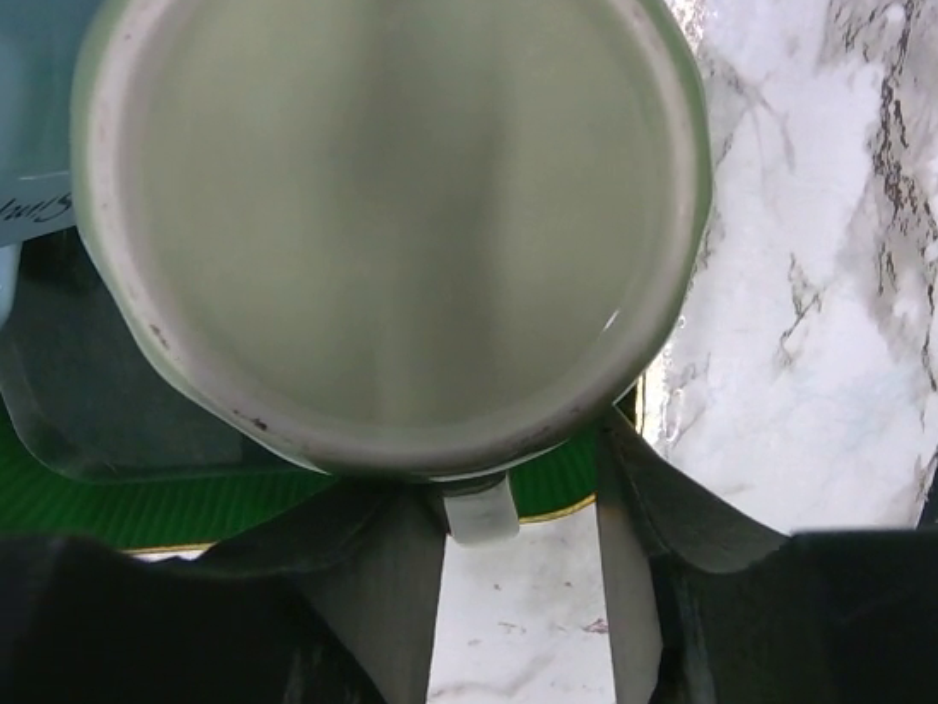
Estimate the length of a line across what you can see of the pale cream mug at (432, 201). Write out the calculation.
Actual size: about 9.5 cm
Edges: (76, 201), (709, 201)
Apparent size = 709 - 76 = 633 px
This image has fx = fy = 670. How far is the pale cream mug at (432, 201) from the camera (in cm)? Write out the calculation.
Depth = focal length * actual size / apparent size = 670 * 9.5 / 633 = 10.1 cm
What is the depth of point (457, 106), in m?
0.100
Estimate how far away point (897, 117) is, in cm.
17.9
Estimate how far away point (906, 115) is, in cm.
17.9
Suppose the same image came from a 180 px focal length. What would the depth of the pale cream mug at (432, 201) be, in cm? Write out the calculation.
Depth = focal length * actual size / apparent size = 180 * 9.5 / 633 = 2.7 cm
